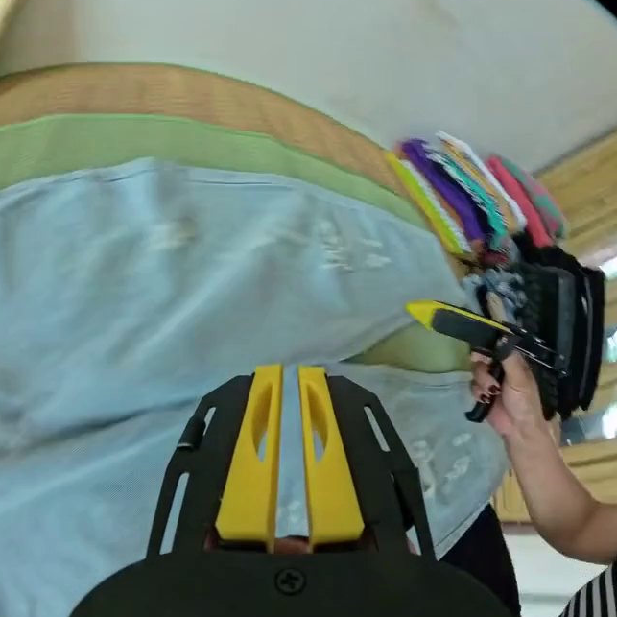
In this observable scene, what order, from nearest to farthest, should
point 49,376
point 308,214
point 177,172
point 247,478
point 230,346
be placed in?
point 247,478 → point 49,376 → point 230,346 → point 177,172 → point 308,214

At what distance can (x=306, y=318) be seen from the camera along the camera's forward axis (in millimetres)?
333

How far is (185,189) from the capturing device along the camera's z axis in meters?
0.318

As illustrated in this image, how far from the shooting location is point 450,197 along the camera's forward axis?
874mm

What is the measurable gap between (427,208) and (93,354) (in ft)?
3.382

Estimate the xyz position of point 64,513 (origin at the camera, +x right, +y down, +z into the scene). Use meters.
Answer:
(-0.180, 0.134, 0.104)

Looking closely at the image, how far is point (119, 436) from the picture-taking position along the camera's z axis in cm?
16.0

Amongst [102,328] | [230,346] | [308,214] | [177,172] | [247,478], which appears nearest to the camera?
[247,478]

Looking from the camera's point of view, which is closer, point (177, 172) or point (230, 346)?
point (230, 346)

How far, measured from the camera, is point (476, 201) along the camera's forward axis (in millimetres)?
824

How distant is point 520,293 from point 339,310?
636 millimetres

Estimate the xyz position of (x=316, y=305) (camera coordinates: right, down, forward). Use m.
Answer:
(0.010, -0.004, 0.353)

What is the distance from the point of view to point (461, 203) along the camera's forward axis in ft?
2.810

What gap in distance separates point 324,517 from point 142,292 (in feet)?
0.813

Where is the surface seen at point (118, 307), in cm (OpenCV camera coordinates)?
(-16.8, -1.0, 20.9)

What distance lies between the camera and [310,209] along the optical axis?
0.457m

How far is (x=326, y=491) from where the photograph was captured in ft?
0.200

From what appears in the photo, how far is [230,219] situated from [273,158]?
22.7 cm

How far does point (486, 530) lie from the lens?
0.339 meters

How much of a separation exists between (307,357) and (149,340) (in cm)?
16.7

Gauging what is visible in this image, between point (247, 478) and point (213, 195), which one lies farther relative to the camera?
point (213, 195)

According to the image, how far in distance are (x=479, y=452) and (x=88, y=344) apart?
646mm

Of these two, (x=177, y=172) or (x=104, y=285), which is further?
(x=177, y=172)
